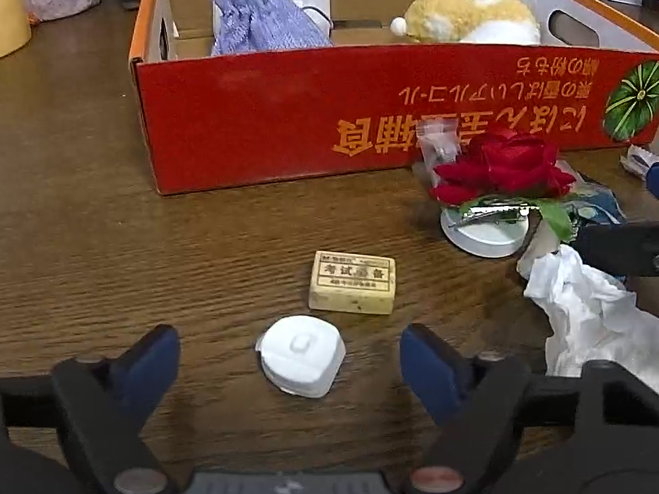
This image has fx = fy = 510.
Suppose the crumpled tissue gets carried past the yellow eraser to its far side. Would it go left or right across the image?
Left
In a depth map coloured red for near and blue for far, would the plush toy be redder than the yellow eraser?
No
From the camera's view, to catch the purple pouch before it topples sideways into the crumpled tissue, put the support on its left or right side?
Right
If someone said the crumpled tissue is nearer the camera than the purple pouch, would they be right or wrong?
Right
If your eyes travel up the frame, which of the crumpled tissue or the purple pouch is the final one they meet?
The purple pouch
If the plush toy slid steadily rightward across the picture while the purple pouch stayed put, would their side-to-side gap shrink at first?
No
